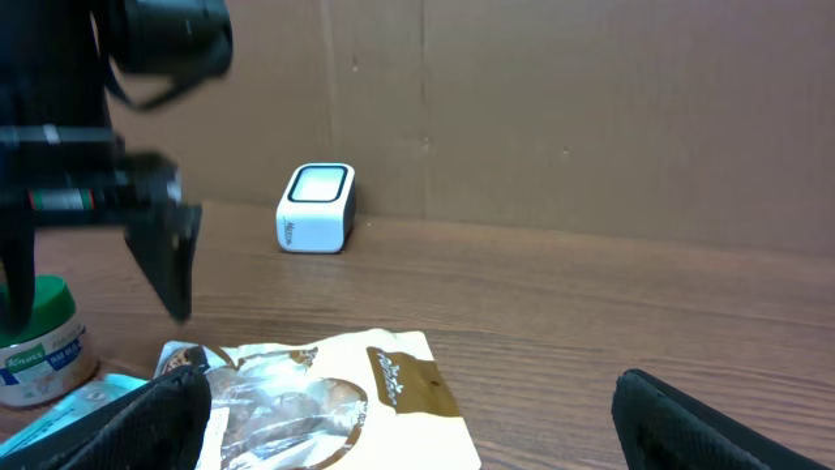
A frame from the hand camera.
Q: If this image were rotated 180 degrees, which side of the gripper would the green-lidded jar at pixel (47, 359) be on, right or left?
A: right
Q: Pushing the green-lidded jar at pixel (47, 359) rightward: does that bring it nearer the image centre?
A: yes
